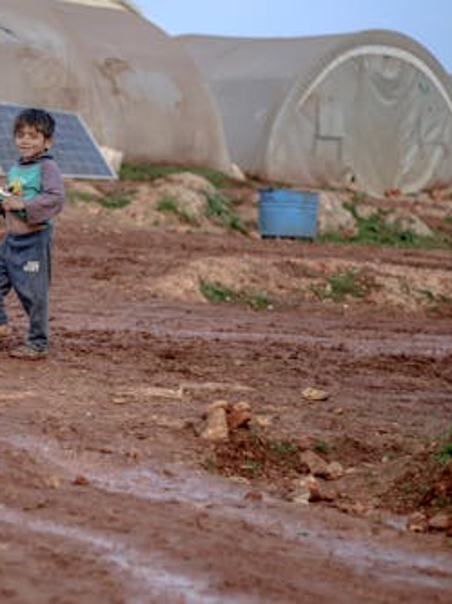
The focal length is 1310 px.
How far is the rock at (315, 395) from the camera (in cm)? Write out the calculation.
Opposite edges: (300, 392), (329, 396)
Physical size ≈ 16.6 cm
Size in pixels = sqrt((329 - 300)^2 + (396 - 392)^2) = 29 px
Distance = focal length * physical size / size in pixels = 1310 * 16.6 / 29 = 749.9 cm
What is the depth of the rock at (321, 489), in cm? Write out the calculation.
Opposite edges: (308, 494), (338, 494)
Physical size ≈ 12.3 cm
Size in pixels = 338 - 308 = 30 px
Distance = focal length * physical size / size in pixels = 1310 * 12.3 / 30 = 537.1 cm
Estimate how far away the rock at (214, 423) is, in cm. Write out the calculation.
Opposite edges: (224, 401), (212, 441)
Physical size ≈ 19.6 cm
Size in pixels = sqrt((224 - 212)^2 + (441 - 401)^2) = 42 px
Distance = focal length * physical size / size in pixels = 1310 * 19.6 / 42 = 611.3 cm
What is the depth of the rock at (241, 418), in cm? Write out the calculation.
Opposite edges: (238, 402), (238, 429)
Physical size ≈ 13.1 cm
Size in pixels = 429 - 402 = 27 px
Distance = focal length * physical size / size in pixels = 1310 * 13.1 / 27 = 635.6 cm
